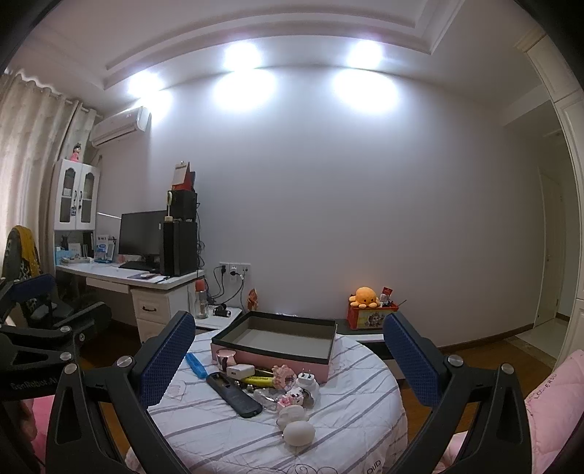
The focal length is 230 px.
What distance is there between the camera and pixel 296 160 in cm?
157.3

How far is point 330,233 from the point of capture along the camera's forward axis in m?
1.582

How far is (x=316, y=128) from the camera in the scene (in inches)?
60.92

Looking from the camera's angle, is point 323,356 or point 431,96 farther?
point 431,96

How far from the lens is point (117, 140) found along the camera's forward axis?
5.541ft

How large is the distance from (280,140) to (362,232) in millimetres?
920

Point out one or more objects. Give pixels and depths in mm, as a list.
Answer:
- white charger block (240, 371): 402 mm
- yellow tube (261, 381): 402 mm
- small pink cup (225, 359): 429 mm
- round table (350, 408): 319 mm
- white plug (307, 380): 355 mm

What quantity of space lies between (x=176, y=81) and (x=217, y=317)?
2.263 m

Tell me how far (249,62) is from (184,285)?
1.955 m

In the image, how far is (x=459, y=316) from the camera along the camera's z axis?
1512 millimetres

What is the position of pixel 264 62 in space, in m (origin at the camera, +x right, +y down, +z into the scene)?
(-0.211, -1.686, 1.499)

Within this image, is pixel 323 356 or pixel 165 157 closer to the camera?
pixel 323 356

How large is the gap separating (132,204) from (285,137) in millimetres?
1506

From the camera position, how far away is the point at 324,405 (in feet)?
1.103

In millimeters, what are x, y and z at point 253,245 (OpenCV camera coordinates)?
(-251, -33, 1633)

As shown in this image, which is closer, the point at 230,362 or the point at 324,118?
the point at 230,362

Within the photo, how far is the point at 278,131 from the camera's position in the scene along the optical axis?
157.3cm

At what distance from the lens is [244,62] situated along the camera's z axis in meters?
1.472
